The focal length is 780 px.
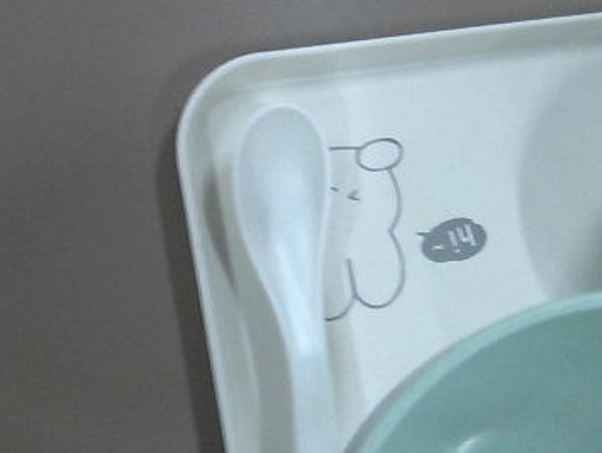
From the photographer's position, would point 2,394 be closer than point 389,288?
Yes

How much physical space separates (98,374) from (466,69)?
186 millimetres

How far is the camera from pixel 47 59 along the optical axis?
26.4 centimetres

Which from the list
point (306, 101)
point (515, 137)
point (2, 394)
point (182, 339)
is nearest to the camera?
point (2, 394)

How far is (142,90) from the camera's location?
0.274 m

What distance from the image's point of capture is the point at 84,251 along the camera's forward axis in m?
0.261

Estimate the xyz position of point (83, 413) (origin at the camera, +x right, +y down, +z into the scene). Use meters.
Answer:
(-0.072, 0.062, 0.255)

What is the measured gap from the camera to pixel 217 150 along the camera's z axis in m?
0.278

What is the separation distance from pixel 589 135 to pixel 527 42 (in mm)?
47

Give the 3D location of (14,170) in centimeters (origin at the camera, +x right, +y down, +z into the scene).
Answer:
(-9.6, -1.9, 25.6)

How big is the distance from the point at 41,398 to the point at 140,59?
0.121m

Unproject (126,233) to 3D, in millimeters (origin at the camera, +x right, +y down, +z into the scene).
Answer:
(-60, 2, 266)

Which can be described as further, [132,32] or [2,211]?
[132,32]

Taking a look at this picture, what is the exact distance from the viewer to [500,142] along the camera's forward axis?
0.322 meters

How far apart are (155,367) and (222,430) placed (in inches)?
1.24

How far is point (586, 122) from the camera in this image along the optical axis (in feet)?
1.107

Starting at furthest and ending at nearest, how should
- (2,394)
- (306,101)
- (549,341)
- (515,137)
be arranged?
(515,137) > (306,101) > (2,394) > (549,341)

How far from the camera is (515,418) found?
0.652 feet

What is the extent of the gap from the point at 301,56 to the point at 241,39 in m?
0.024

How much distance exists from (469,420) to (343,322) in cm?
9.8

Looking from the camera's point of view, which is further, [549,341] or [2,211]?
[2,211]

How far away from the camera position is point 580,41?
0.340 m

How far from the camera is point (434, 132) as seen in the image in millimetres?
312
